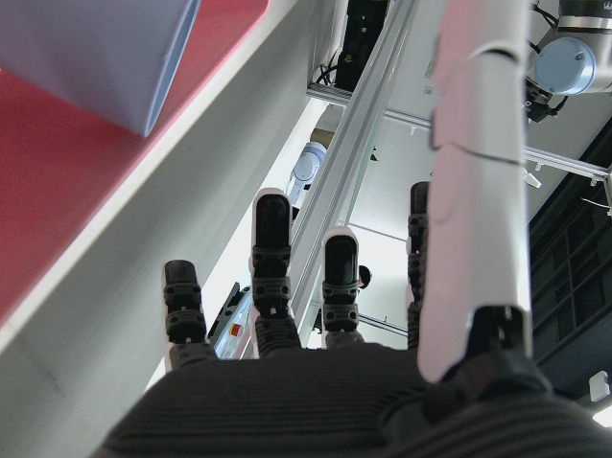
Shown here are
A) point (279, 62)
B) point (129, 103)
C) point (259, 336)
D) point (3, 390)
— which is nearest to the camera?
point (259, 336)

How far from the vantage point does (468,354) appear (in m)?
0.091

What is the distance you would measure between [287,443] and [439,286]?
45 millimetres

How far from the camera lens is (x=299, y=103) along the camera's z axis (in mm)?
1133

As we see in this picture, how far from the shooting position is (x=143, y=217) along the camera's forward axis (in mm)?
486

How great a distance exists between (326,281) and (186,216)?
0.418 meters

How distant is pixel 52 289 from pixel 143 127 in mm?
180

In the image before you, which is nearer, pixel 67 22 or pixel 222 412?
pixel 222 412

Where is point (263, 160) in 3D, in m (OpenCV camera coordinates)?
(-0.089, -0.144, 0.935)

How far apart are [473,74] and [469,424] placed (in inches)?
3.00

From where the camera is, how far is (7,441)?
0.365m

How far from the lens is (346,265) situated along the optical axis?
0.220 m

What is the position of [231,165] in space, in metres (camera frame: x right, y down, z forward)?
(-0.121, -0.104, 0.729)

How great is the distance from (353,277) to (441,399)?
0.132 m

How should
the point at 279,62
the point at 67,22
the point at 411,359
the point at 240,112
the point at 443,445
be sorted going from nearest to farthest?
1. the point at 443,445
2. the point at 411,359
3. the point at 67,22
4. the point at 240,112
5. the point at 279,62

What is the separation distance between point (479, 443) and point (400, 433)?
1.7 centimetres

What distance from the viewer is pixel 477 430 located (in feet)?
0.257

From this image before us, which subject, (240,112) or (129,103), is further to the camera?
(240,112)

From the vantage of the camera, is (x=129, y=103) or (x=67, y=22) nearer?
(x=67, y=22)

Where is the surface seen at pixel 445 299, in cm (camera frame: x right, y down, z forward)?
(3.0, 1.5, 9.5)

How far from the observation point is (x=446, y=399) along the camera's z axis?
90 millimetres

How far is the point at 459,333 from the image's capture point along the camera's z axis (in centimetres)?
9.2

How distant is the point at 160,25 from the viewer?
8.47 inches
